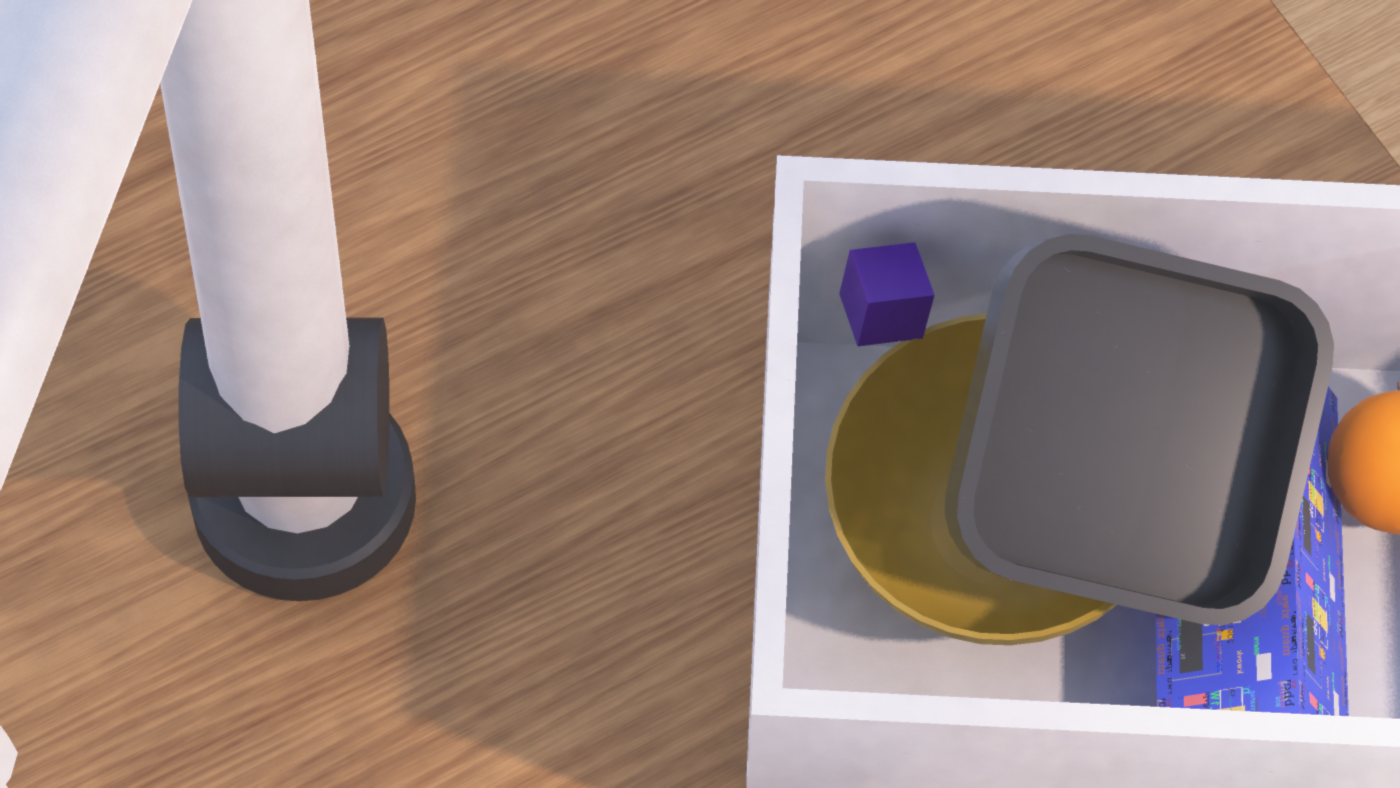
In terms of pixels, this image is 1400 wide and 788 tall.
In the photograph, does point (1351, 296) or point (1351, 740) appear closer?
point (1351, 740)

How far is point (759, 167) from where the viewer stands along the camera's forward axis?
200.6cm

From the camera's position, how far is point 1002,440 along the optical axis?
1.776m

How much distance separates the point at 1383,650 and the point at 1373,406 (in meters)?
0.132

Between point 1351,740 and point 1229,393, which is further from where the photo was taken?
point 1229,393

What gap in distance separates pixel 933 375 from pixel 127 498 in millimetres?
426

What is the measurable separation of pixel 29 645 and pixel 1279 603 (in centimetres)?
63.3

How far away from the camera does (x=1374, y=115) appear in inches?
115.04

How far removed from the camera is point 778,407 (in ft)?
5.727

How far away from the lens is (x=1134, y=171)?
2.008 meters

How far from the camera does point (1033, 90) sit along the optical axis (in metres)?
2.032

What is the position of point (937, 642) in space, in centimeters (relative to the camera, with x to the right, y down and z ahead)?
(12.2, 12.8, 187.2)

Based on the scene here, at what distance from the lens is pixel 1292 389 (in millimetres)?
1781

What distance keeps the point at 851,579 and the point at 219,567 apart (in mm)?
326

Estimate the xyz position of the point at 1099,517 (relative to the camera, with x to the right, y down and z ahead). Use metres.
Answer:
(0.195, 0.060, 1.779)

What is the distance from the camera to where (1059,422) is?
1778 mm

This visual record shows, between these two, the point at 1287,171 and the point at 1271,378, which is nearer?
the point at 1271,378
